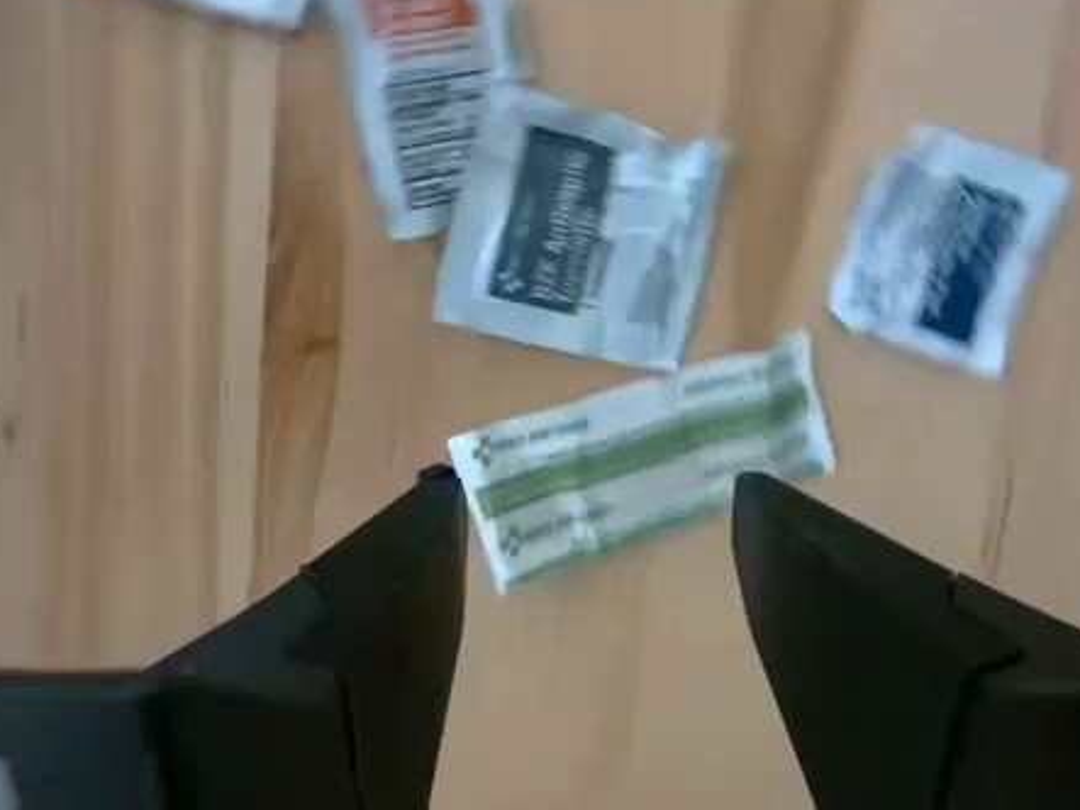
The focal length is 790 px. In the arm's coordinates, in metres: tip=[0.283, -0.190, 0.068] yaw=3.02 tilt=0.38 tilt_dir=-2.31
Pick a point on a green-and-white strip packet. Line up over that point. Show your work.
Green-and-white strip packet: pixel (639, 459)
Where the gripper would land: (517, 454)
Gap right in the picture ≈ 0.027 m
Gap up in the picture ≈ -0.002 m
Picture right, in the arm's axes = (cos(yaw), sin(yaw)) = (cos(3.02), sin(3.02)) = (-0.993, 0.121)
Picture up, in the arm's axes = (-sin(yaw), cos(yaw)) = (-0.121, -0.993)
Move = gap right * picture right + gap up * picture up = 0.027 * (-0.993, 0.121) + (-0.002) * (-0.121, -0.993) = (-0.027, 0.005) m
Target = tip + move = (0.283, -0.190) + (-0.027, 0.005) = (0.256, -0.185) m
Length of the move = sqrt((-0.027)^2 + 0.005^2) = 0.027 m
Lined up to begin with (within 0.02 m)? 0.027 >= 0.02, so no
